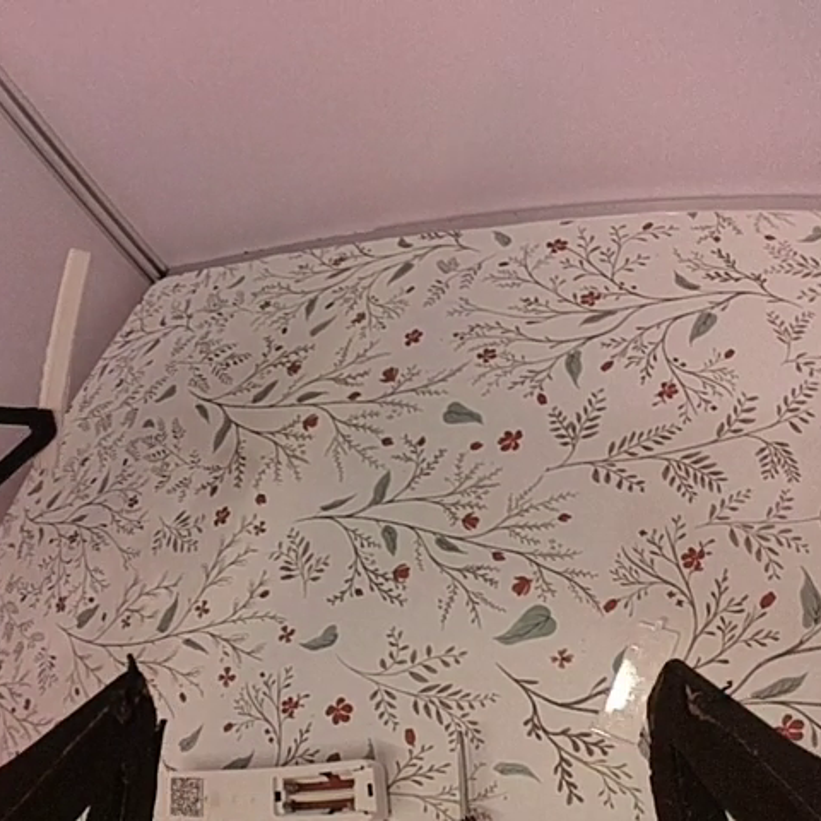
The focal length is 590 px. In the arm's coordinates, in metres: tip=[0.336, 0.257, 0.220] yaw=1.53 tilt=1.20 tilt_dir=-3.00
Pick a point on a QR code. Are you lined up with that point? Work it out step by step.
QR code: pixel (189, 791)
Spot straight below the gripper: (586, 771)
Offset right in the picture ≈ -0.230 m
Offset up in the picture ≈ -0.004 m
Picture right, in the arm's axes = (cos(yaw), sin(yaw)) = (cos(1.53), sin(1.53)) = (0.041, 0.999)
Picture up, in the arm's axes = (-sin(yaw), cos(yaw)) = (-0.999, 0.041)
Move = offset right * picture right + offset up * picture up = -0.230 * (0.041, 0.999) + (-0.004) * (-0.999, 0.041) = (-0.005, -0.230) m
Goal = tip + move = (0.336, 0.257) + (-0.005, -0.230) = (0.331, 0.027) m
Distance to move = sqrt((-0.005)^2 + (-0.230)^2) = 0.230 m
Lined up (within 0.02 m)? 0.230 >= 0.02, so no
